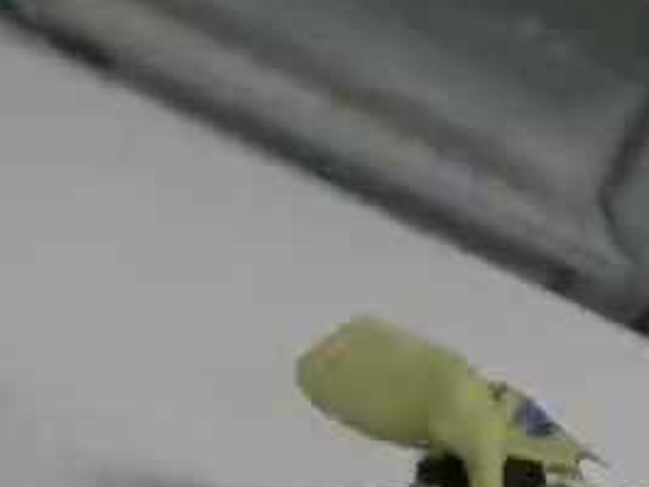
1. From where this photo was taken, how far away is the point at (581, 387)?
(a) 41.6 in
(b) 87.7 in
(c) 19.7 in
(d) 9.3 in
(c) 19.7 in
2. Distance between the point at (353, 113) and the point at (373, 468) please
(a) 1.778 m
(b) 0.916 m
(b) 0.916 m
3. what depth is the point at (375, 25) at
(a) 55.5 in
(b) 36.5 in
(a) 55.5 in
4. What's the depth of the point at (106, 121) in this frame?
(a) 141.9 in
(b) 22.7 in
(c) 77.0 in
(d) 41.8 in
(b) 22.7 in
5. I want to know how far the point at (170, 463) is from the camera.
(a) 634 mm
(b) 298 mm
(b) 298 mm
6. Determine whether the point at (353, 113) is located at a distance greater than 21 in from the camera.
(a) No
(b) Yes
(b) Yes
